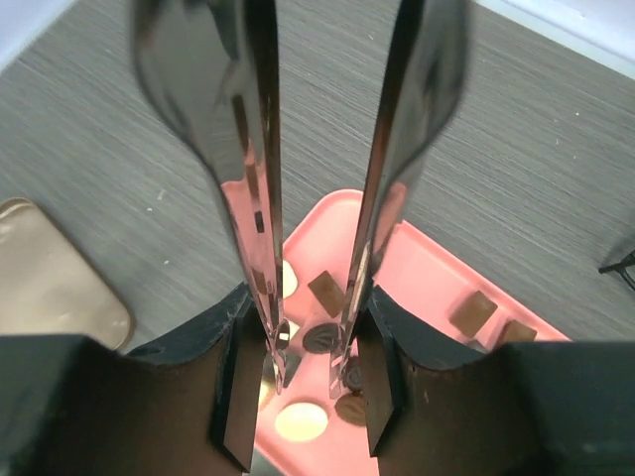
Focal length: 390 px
[request] Work out how far point x=148, y=262 is from point x=155, y=152. Give it in inches. Round it. Number only.
[reply] 4
[request] Tell me how far it is between point x=321, y=140 and point x=407, y=251. Give it in inches. Round it. Number only.
[reply] 5
[request] Would you say point x=452, y=243 lies more than 5.9 inches from where the camera is?
[reply] Yep
[request] Camera-to-point x=407, y=251 range (inches)? Round it. Number only.
[reply] 14
[request] Distance of point x=321, y=140 from camera < 31 inches?
[reply] Yep
